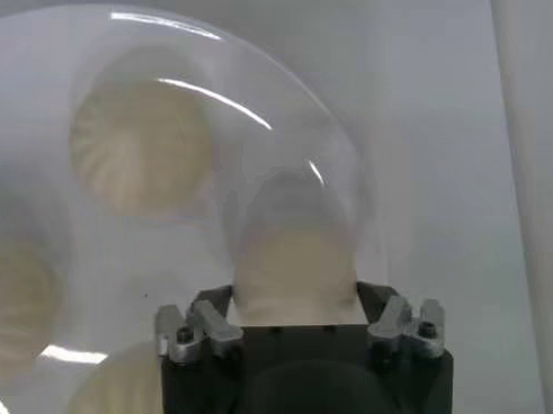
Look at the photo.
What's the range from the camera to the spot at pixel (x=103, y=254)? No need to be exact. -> The spot at pixel (x=103, y=254) appears at a camera distance of 9 in.
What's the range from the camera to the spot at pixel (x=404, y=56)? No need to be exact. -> The spot at pixel (x=404, y=56) appears at a camera distance of 11 in.
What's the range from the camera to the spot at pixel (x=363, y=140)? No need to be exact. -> The spot at pixel (x=363, y=140) appears at a camera distance of 11 in.
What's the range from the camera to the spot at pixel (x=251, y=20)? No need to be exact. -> The spot at pixel (x=251, y=20) appears at a camera distance of 10 in.
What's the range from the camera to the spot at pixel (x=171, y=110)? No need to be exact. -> The spot at pixel (x=171, y=110) appears at a camera distance of 9 in.
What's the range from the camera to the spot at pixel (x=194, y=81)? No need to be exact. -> The spot at pixel (x=194, y=81) appears at a camera distance of 9 in.
